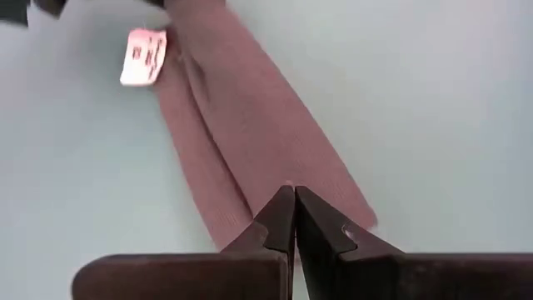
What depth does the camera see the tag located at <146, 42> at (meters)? 0.213 meters
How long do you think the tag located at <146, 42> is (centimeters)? 4.5 centimeters
